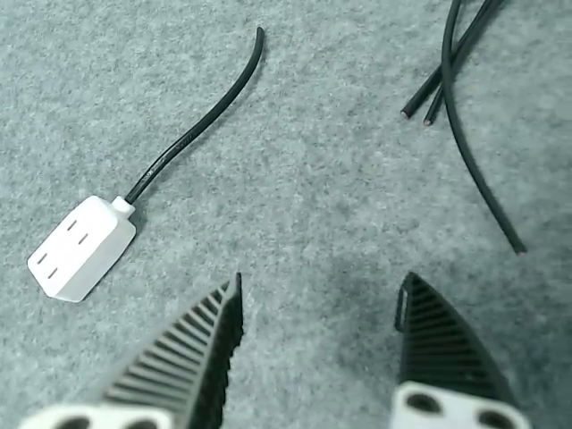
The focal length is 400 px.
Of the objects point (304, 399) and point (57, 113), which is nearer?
point (304, 399)

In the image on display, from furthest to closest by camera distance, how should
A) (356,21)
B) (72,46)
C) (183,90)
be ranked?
1. (72,46)
2. (183,90)
3. (356,21)

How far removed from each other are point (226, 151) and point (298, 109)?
1.68 inches

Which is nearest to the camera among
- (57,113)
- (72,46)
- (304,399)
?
(304,399)

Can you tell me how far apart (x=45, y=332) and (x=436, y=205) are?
0.20 m

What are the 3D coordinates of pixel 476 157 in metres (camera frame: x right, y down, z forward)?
(0.080, -0.024, 0.168)

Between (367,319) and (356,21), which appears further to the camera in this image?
(356,21)

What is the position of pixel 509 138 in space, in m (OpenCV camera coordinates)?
(0.093, -0.031, 0.167)

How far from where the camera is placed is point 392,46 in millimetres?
201

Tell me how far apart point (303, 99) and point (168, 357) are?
15.3 cm

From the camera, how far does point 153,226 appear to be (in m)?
0.21

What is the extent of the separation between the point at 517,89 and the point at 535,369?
0.11m

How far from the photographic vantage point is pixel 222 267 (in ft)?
0.61

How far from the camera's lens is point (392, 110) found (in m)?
0.19

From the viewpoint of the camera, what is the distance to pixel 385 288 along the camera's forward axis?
161 mm

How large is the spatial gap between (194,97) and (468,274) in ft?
0.55

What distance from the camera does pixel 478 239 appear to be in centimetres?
15.7

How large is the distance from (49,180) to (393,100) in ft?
0.66

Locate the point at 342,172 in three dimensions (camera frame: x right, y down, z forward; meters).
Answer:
(0.027, -0.019, 0.185)

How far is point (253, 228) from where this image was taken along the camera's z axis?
0.619 ft

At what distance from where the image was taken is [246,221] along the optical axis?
19.1cm

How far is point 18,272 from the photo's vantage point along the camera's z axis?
224mm

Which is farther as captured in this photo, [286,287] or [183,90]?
[183,90]
